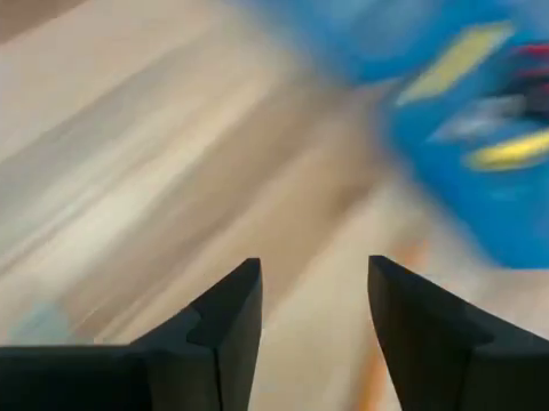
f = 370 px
I want the one farther from the camera, the spot at pixel (13, 30) or the spot at pixel (542, 31).
The spot at pixel (542, 31).
Estimate the true distance between the spot at pixel (252, 70) and the spot at pixel (9, 104).
4.6 inches.
What's the range from the camera to the spot at pixel (248, 81)?
8.1 inches.
How far away does the spot at pixel (375, 160) sit from the point where this was shot?
8.6 inches.
Can you tell if the spot at pixel (461, 276) is closer to the camera than the spot at pixel (9, 104)? (yes/no)
No.
Please report the distance between the lens and the spot at pixel (252, 70).
8.2 inches.
what's the real distance the spot at pixel (375, 160) to the spot at pixel (248, 81)
3.4 inches.
